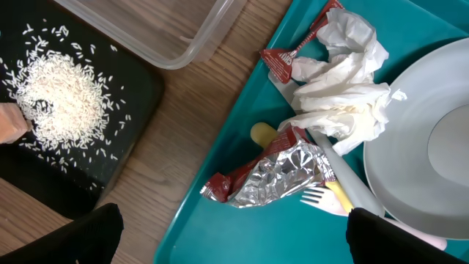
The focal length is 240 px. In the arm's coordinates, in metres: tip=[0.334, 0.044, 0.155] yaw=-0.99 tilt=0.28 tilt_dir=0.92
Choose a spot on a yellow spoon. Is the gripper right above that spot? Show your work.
Yellow spoon: at (261, 133)
Going straight down, the gripper lands at: (249, 137)
Gap right in the picture ≈ 0.012 m
Gap up in the picture ≈ 0.004 m
Picture right, in the arm's axes = (cos(yaw), sin(yaw)) = (cos(-0.99), sin(-0.99)) = (0.549, -0.836)
Picture up, in the arm's axes = (-sin(yaw), cos(yaw)) = (0.836, 0.549)
Move = gap right × picture right + gap up × picture up = 0.012 × (0.549, -0.836) + 0.004 × (0.836, 0.549) = (0.010, -0.008) m
Goal = tip + move = (0.334, 0.044) + (0.010, -0.008) = (0.344, 0.036) m
Length of the move = √(0.010² + (-0.008)²) = 0.013 m
Lined up (within 0.02 m)? 0.013 < 0.02, so yes
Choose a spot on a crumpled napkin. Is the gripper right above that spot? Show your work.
Crumpled napkin: at (344, 95)
Going straight down, the gripper lands at: (249, 137)
Gap right in the picture ≈ 0.074 m
Gap up in the picture ≈ 0.045 m
Picture right, in the arm's axes = (cos(yaw), sin(yaw)) = (cos(-0.99), sin(-0.99)) = (0.549, -0.836)
Picture up, in the arm's axes = (-sin(yaw), cos(yaw)) = (0.836, 0.549)
Move = gap right × picture right + gap up × picture up = 0.074 × (0.549, -0.836) + 0.045 × (0.836, 0.549) = (0.078, -0.037) m
Goal = tip + move = (0.334, 0.044) + (0.078, -0.037) = (0.412, 0.007) m
Length of the move = √(0.078² + (-0.037)²) = 0.086 m
Lined up (within 0.02 m)? 0.086 ≥ 0.02, so no
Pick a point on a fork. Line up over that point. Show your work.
Fork: at (318, 198)
Going straight down, the gripper lands at: (249, 137)
Gap right in the picture ≈ 0.074 m
Gap up in the picture ≈ -0.063 m
Picture right, in the arm's axes = (cos(yaw), sin(yaw)) = (cos(-0.99), sin(-0.99)) = (0.549, -0.836)
Picture up, in the arm's axes = (-sin(yaw), cos(yaw)) = (0.836, 0.549)
Move = gap right × picture right + gap up × picture up = 0.074 × (0.549, -0.836) + (-0.063) × (0.836, 0.549) = (-0.012, -0.096) m
Goal = tip + move = (0.334, 0.044) + (-0.012, -0.096) = (0.322, -0.052) m
Length of the move = √((-0.012)² + (-0.096)²) = 0.097 m
Lined up before moving (within 0.02 m)? 0.097 ≥ 0.02, so no
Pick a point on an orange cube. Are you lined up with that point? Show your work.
Orange cube: at (11, 120)
Going straight down, the gripper lands at: (249, 137)
Gap right in the picture ≈ -0.257 m
Gap up in the picture ≈ 0.015 m
Picture right, in the arm's axes = (cos(yaw), sin(yaw)) = (cos(-0.99), sin(-0.99)) = (0.549, -0.836)
Picture up, in the arm's axes = (-sin(yaw), cos(yaw)) = (0.836, 0.549)
Move = gap right × picture right + gap up × picture up = -0.257 × (0.549, -0.836) + 0.015 × (0.836, 0.549) = (-0.129, 0.223) m
Goal = tip + move = (0.334, 0.044) + (-0.129, 0.223) = (0.205, 0.267) m
Length of the move = √((-0.129)² + 0.223²) = 0.258 m
Lined up (within 0.02 m)? 0.258 ≥ 0.02, so no
